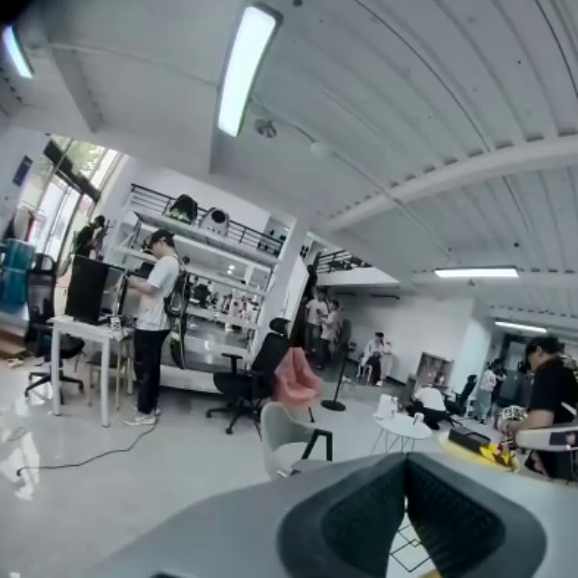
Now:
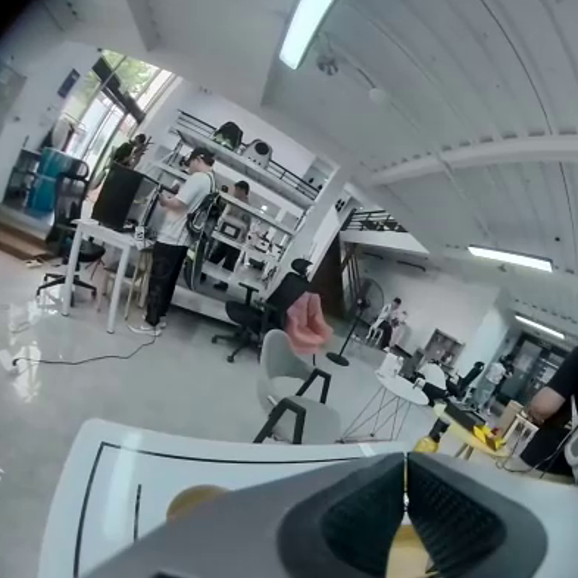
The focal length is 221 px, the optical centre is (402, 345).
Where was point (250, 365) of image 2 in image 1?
[249, 434]
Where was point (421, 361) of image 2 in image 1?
[415, 386]
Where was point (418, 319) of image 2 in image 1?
[403, 347]
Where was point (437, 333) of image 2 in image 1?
[424, 356]
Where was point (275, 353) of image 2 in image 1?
[274, 424]
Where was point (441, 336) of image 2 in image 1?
[429, 358]
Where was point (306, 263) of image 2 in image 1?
[283, 322]
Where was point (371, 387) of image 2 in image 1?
[372, 432]
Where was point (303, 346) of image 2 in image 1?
[298, 403]
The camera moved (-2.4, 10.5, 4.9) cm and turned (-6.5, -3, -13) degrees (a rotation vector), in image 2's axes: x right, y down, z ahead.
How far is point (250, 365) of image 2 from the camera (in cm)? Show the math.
In image 1: (249, 434)
Lens distortion: too large to triangulate
Depth by eye ~ 201.9 cm
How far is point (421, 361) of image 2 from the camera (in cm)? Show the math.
In image 1: (415, 386)
Lens distortion: small
Without the rotation = (415, 386) rotated by (6.5, 3, 13) degrees = (420, 364)
Disparity in y = 364 - 361 = 3 px, too small to triangulate
Depth by eye ~ 493.5 cm
